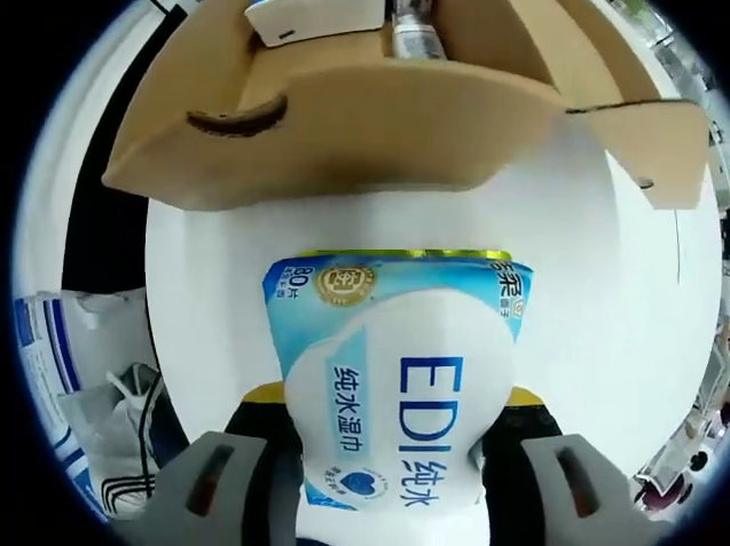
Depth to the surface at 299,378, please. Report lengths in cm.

Approx. 6.8 centimetres.

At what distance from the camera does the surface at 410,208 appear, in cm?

Approx. 12.3 centimetres.

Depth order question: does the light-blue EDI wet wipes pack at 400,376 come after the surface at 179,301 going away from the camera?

No.

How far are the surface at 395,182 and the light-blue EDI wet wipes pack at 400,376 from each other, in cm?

Approx. 7.6 centimetres.

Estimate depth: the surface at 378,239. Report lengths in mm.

Approx. 125 millimetres.

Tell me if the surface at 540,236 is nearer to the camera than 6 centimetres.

No.

